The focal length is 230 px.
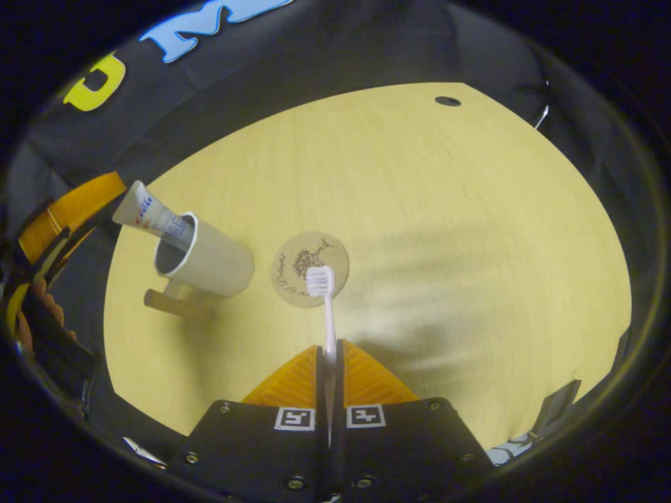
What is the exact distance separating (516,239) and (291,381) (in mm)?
271

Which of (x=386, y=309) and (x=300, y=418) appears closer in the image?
(x=300, y=418)

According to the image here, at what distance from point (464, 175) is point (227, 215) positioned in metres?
0.357

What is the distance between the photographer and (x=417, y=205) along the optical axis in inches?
10.24

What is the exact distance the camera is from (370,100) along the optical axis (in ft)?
1.361

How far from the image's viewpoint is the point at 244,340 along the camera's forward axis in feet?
0.761

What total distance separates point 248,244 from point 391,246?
0.607 feet

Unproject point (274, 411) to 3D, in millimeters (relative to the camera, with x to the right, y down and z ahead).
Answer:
(-22, 68, 64)

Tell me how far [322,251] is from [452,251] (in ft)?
0.470

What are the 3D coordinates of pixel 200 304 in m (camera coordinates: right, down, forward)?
(-0.186, 0.079, 0.272)

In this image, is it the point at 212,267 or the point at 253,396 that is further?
the point at 212,267

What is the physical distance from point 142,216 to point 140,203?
0.014 meters

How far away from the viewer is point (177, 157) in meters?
0.566

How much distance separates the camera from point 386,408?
6.6 cm

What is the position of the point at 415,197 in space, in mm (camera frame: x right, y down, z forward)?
(99, -77, 266)

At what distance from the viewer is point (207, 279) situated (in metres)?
0.209

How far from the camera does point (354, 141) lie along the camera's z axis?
0.351 m

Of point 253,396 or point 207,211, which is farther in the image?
point 207,211

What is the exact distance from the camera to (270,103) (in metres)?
0.452

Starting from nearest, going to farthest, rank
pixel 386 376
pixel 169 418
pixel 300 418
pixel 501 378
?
1. pixel 300 418
2. pixel 386 376
3. pixel 501 378
4. pixel 169 418

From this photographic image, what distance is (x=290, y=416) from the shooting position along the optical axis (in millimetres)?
62

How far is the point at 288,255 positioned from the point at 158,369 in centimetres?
31.9

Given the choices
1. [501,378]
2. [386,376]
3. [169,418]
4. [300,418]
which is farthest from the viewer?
[169,418]
